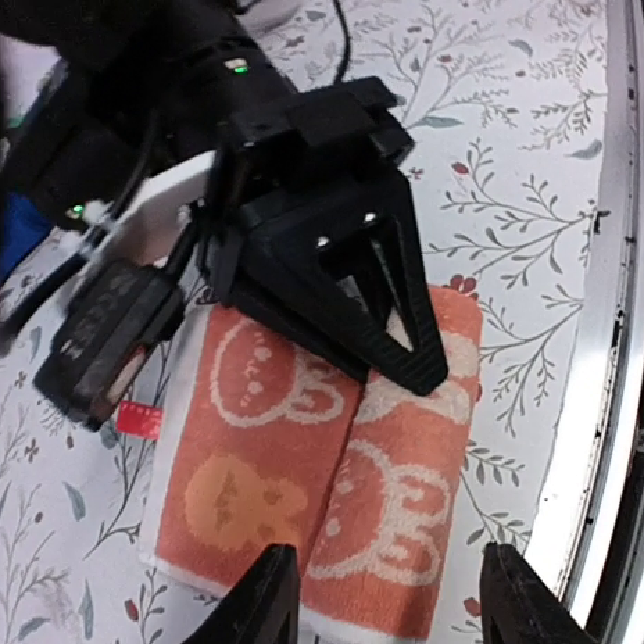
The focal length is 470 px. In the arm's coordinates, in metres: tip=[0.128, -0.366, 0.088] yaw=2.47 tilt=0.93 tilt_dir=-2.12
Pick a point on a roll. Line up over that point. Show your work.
Roll: at (393, 507)
Spot straight below the gripper: (412, 561)
Error right in the picture: about -0.005 m
Error up in the picture: about 0.016 m
Picture right, in the arm's axes = (cos(yaw), sin(yaw)) = (cos(2.47), sin(2.47)) = (-0.783, 0.622)
Picture up, in the arm's axes = (-sin(yaw), cos(yaw)) = (-0.622, -0.783)
Move = error right * picture right + error up * picture up = -0.005 * (-0.783, 0.622) + 0.016 * (-0.622, -0.783) = (-0.006, -0.016) m
Target = tip + move = (0.128, -0.366) + (-0.006, -0.016) = (0.122, -0.382) m
Distance to move = sqrt((-0.006)^2 + (-0.016)^2) = 0.017 m
Lined up before the move (within 0.02 m)? 0.017 < 0.02, so yes
